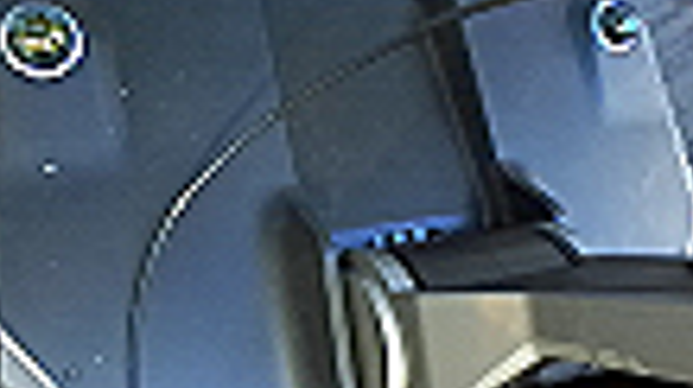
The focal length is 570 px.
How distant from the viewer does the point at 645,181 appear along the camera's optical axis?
584 millimetres

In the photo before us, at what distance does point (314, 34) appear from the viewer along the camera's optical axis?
20.60 inches

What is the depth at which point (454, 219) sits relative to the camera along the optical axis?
51.4cm

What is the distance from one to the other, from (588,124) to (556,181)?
0.075m

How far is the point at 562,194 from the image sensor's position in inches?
21.29

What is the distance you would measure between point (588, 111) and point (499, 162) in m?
0.120

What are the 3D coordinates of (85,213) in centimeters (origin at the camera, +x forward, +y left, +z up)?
(38.3, 18.4, -1.3)

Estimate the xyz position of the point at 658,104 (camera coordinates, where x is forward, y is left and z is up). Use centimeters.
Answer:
(61.2, -30.7, 8.7)

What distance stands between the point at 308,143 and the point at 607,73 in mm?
317

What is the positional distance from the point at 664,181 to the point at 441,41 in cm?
25.7

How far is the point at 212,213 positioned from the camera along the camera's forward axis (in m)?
0.417

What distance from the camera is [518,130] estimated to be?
0.544 meters

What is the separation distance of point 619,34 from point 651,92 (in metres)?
0.065

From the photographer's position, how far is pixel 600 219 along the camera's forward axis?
552mm

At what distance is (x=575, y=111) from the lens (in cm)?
57.5

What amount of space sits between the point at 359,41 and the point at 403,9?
0.062 m

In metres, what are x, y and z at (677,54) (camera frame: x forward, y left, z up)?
(1.098, -0.579, 0.245)

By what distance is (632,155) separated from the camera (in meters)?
0.586
